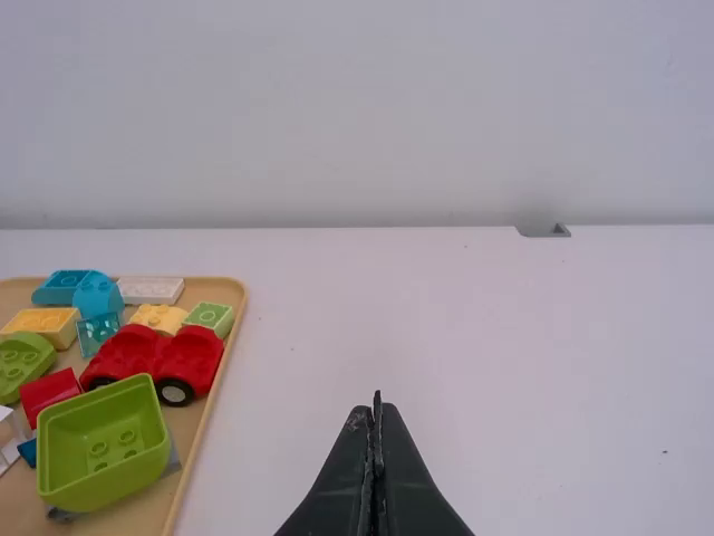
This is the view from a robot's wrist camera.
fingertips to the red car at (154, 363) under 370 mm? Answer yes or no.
yes
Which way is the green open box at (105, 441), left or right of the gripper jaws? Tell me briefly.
Left, judging by the image.
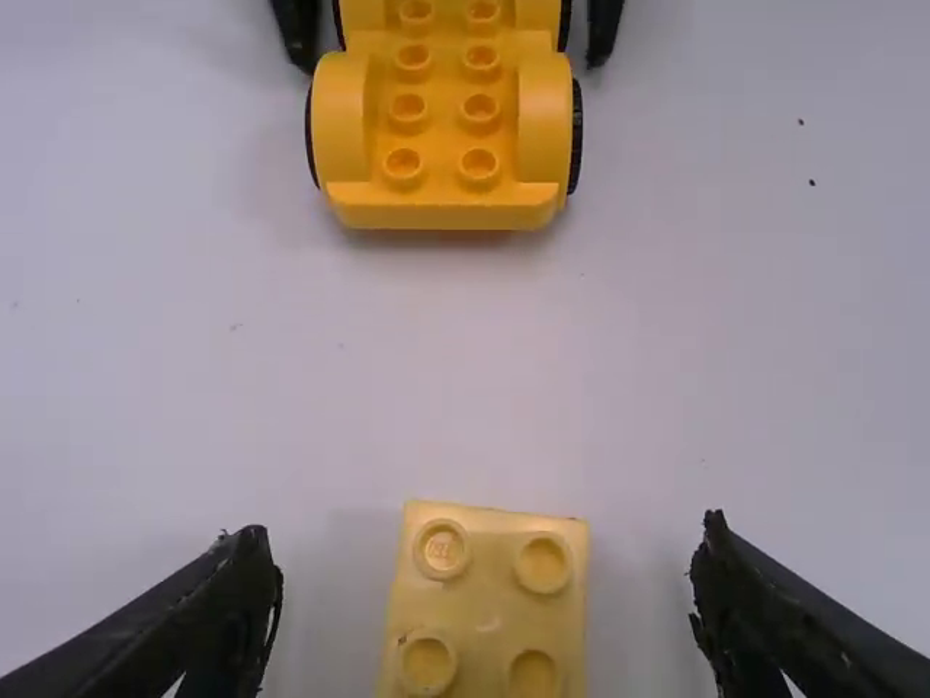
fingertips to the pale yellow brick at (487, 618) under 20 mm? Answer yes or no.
yes
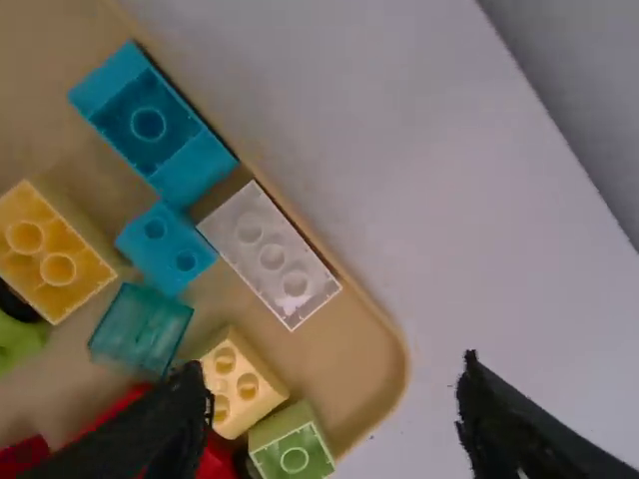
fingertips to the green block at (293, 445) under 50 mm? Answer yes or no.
no
